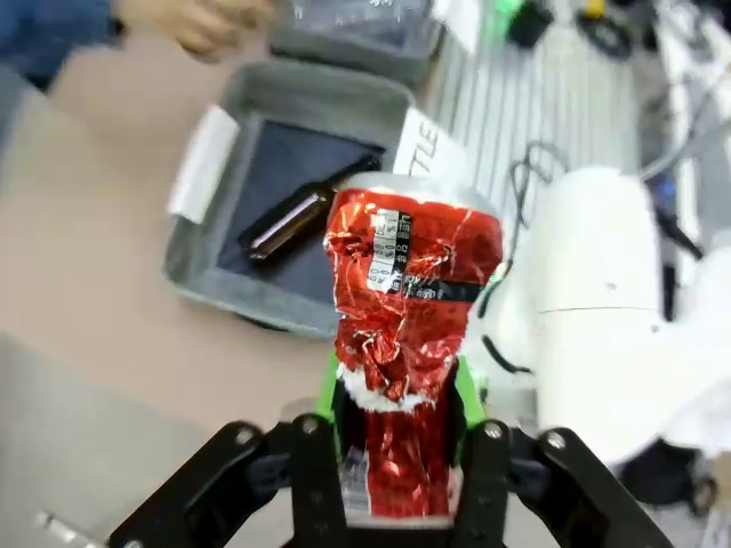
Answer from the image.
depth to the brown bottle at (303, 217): 48.2 centimetres
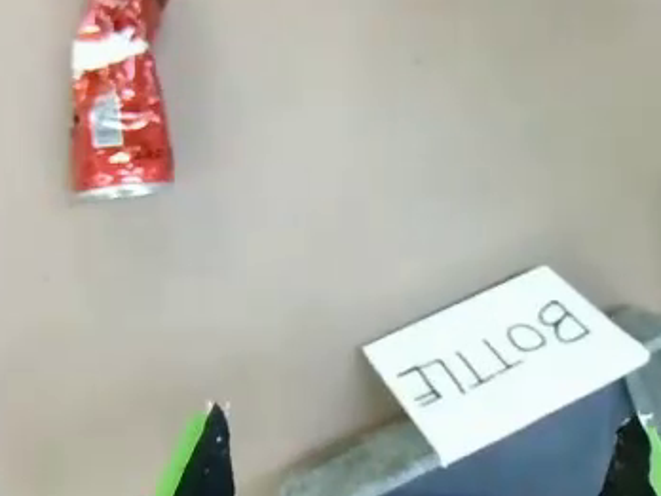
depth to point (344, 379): 33.9 centimetres
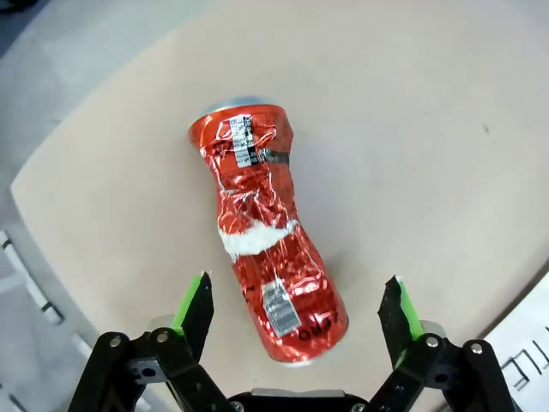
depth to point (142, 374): 8.9 centimetres
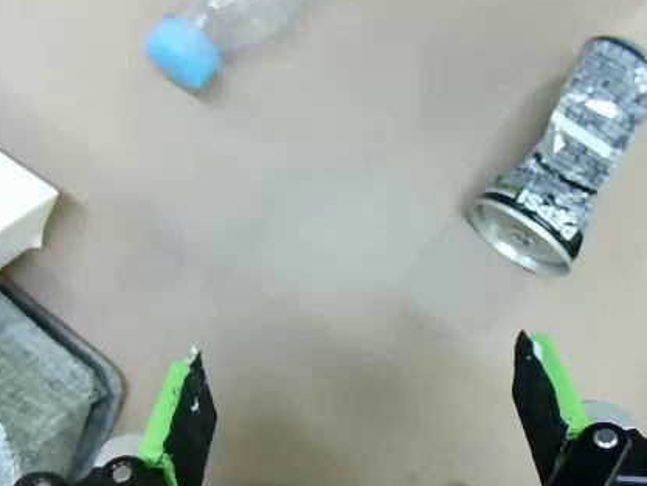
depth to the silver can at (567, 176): 22.7 centimetres
